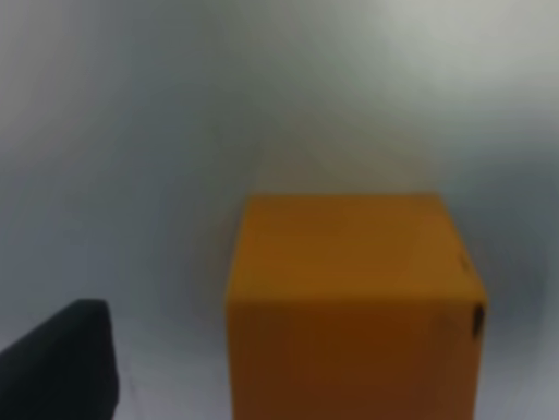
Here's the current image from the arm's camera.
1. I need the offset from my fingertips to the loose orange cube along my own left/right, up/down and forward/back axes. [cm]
left: 0.2 centimeters / up: 1.2 centimeters / back: 1.0 centimeters
